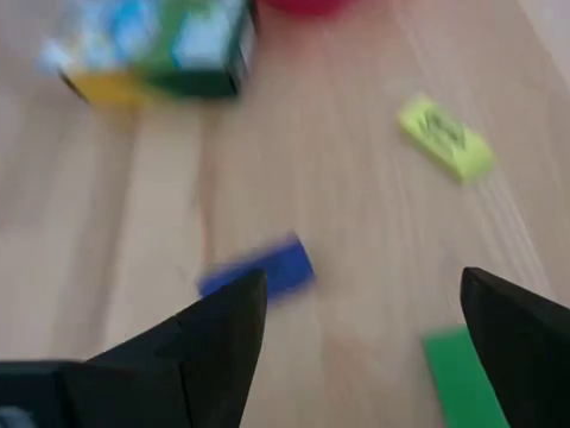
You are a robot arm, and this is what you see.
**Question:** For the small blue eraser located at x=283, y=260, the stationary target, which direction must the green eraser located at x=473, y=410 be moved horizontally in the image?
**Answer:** left

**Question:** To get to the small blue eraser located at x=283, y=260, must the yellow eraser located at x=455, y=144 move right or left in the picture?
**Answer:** left

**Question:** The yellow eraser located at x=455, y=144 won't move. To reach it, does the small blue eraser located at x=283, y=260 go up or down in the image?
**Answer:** up

